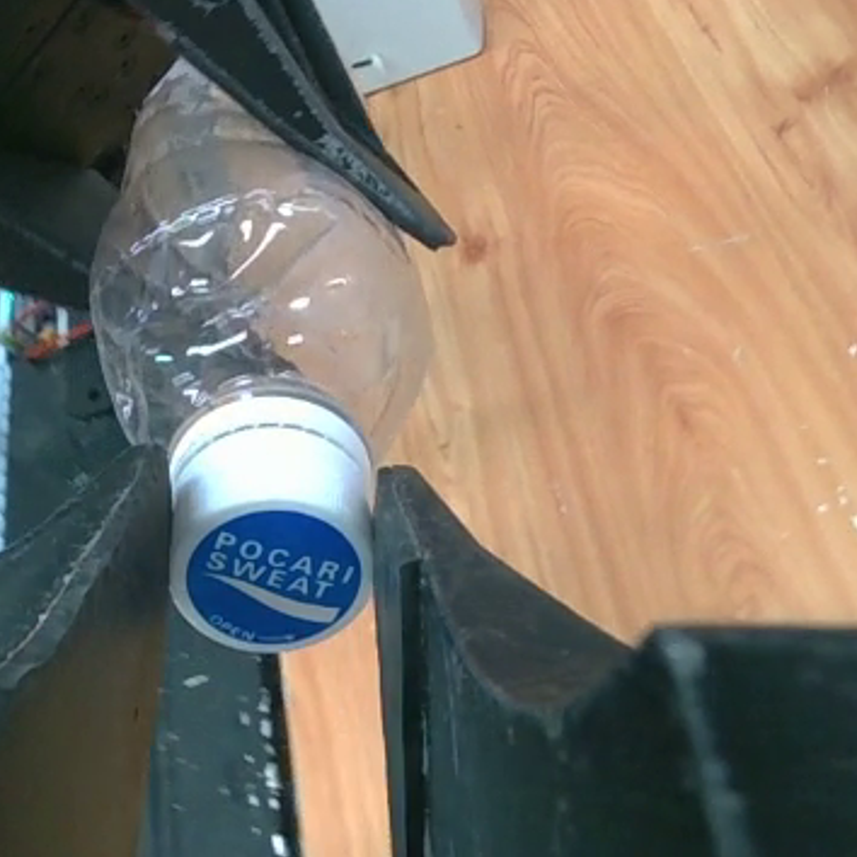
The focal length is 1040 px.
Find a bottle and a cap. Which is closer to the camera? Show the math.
Bottle: at (257, 296), depth ≈ 17.7 cm
Cap: at (269, 468), depth ≈ 14.2 cm
Compare the depths: 14.2 < 17.7
Answer: cap
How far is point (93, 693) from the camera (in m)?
0.10
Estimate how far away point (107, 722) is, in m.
0.11
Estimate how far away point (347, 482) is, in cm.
14.4
